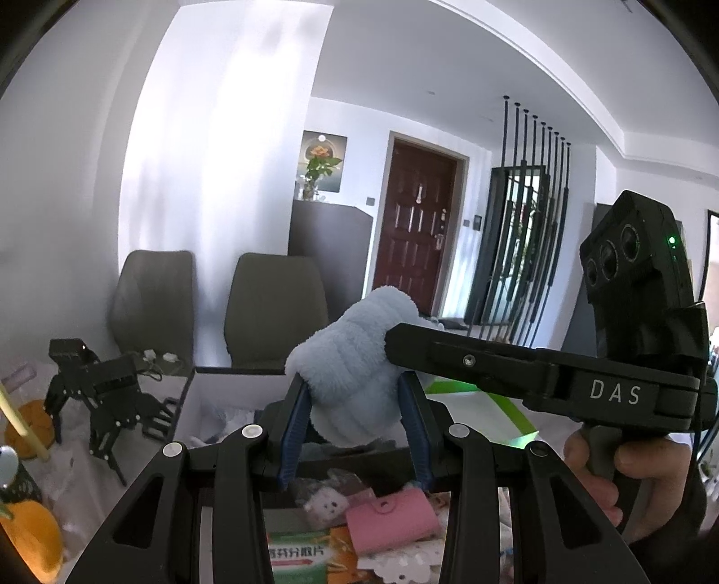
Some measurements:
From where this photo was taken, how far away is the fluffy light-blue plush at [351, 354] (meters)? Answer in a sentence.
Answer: The fluffy light-blue plush at [351, 354] sits about 0.11 m away.
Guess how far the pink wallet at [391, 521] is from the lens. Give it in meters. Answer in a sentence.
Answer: The camera is 0.24 m from the pink wallet at [391, 521].
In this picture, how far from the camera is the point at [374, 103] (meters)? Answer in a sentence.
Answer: It's about 2.15 m away.
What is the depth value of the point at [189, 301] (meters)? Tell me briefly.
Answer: 0.95 m.
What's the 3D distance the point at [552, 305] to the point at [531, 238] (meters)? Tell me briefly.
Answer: roughly 0.66 m
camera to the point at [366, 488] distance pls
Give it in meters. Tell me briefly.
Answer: Looks like 0.29 m.
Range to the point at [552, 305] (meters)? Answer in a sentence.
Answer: It's roughly 2.11 m from the lens.
